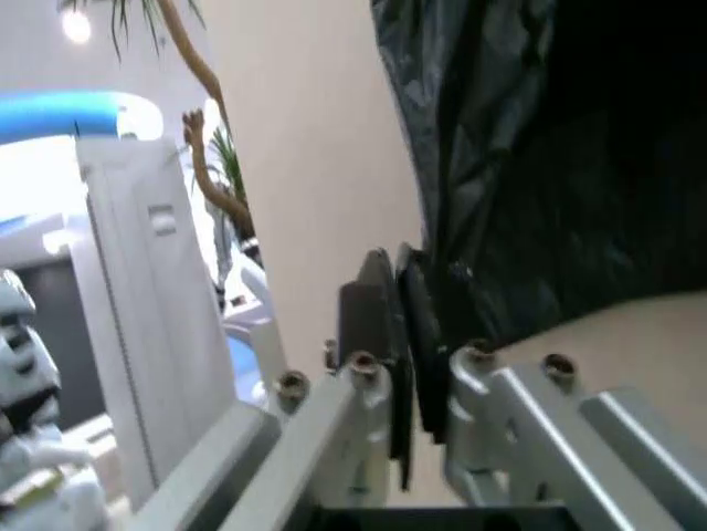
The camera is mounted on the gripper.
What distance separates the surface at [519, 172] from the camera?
around 30.2 centimeters
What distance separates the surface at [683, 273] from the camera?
around 25.8 centimeters
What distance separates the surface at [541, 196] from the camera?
around 29.8 centimeters
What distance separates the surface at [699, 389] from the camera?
around 26.8 centimeters
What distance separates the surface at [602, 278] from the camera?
around 29.2 centimeters
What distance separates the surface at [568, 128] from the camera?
around 28.0 centimeters
